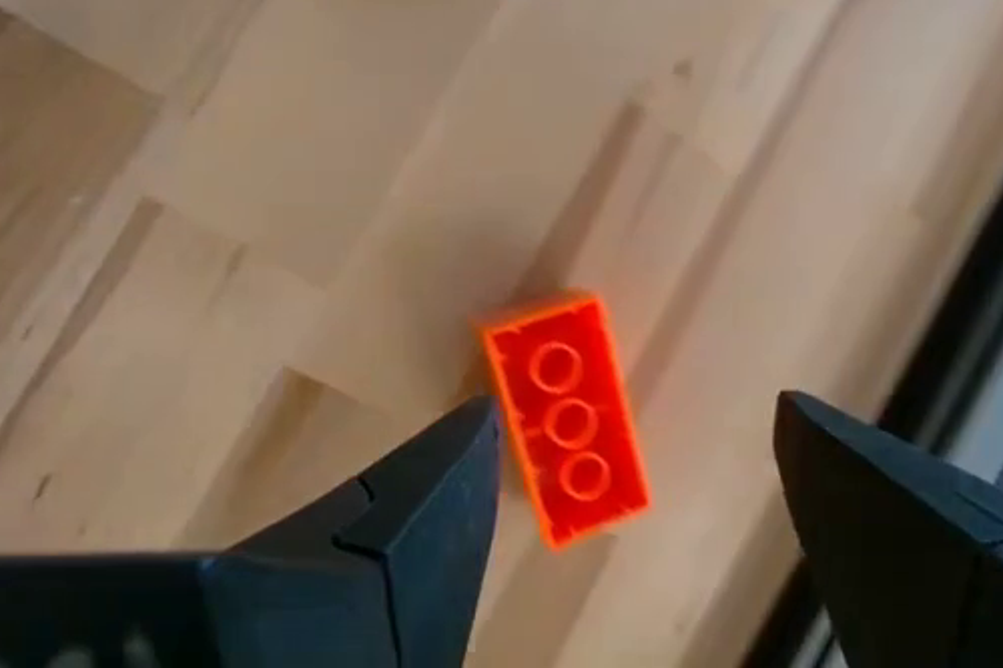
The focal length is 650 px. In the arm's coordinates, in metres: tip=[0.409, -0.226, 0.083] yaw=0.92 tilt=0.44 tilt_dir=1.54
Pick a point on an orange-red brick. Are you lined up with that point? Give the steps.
Orange-red brick: at (568, 444)
Going straight down, the gripper lands at: (536, 354)
Error right in the image ≈ 0.009 m
Error up in the image ≈ -0.025 m
Image right, in the arm's axes = (cos(yaw), sin(yaw)) = (cos(0.92), sin(0.92)) = (0.606, 0.796)
Image up, in the arm's axes = (-sin(yaw), cos(yaw)) = (-0.796, 0.606)
Move = error right × image right + error up × image up = 0.009 × (0.606, 0.796) + (-0.025) × (-0.796, 0.606) = (0.025, -0.008) m
Target = tip + move = (0.409, -0.226) + (0.025, -0.008) = (0.434, -0.234) m
Distance to move = √(0.025² + (-0.008)²) = 0.026 m
Lined up (within 0.02 m)? 0.026 ≥ 0.02, so no
